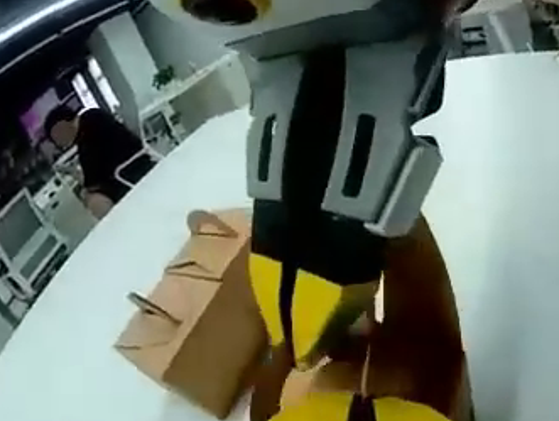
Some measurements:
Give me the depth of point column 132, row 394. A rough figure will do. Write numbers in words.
Thirty-six centimetres

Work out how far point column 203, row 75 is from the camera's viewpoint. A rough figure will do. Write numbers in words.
Three hundred sixty-five centimetres

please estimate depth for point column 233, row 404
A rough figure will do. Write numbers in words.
Twenty-nine centimetres

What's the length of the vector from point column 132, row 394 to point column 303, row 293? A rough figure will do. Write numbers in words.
Thirty-five centimetres

